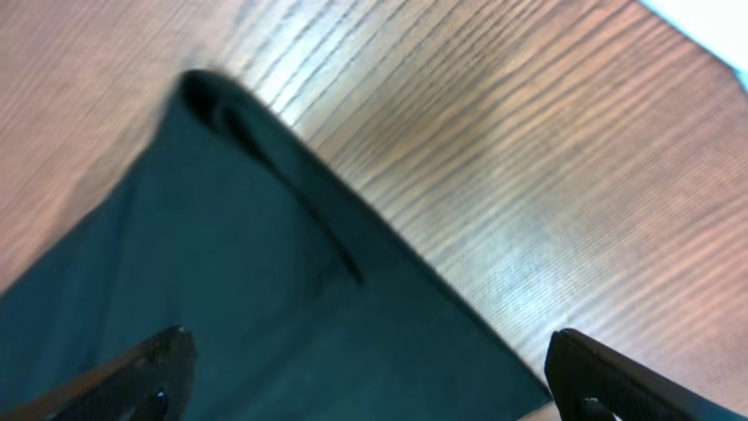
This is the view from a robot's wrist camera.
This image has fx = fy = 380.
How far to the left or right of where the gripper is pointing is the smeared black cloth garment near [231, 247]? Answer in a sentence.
I need to move sideways to line up with the smeared black cloth garment, and the move is 0.092 m left.

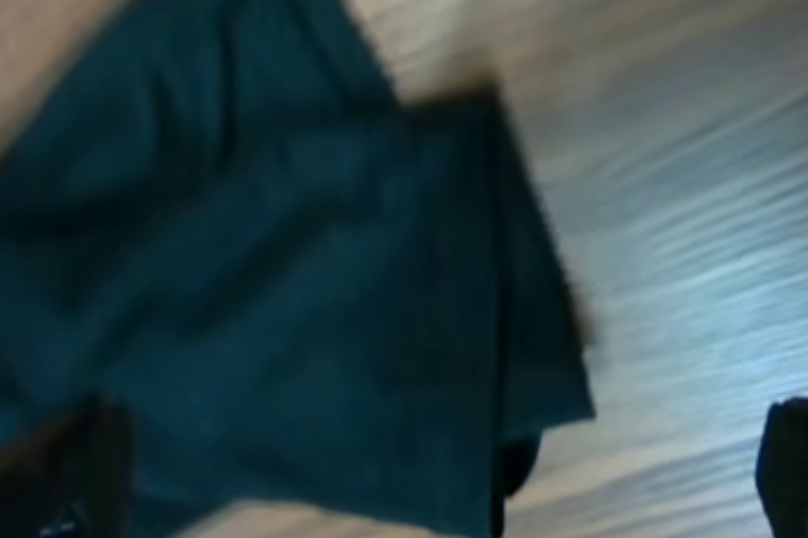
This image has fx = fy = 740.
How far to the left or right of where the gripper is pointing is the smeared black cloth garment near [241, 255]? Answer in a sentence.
I need to move sideways to line up with the smeared black cloth garment near [241, 255], and the move is 0.066 m left.

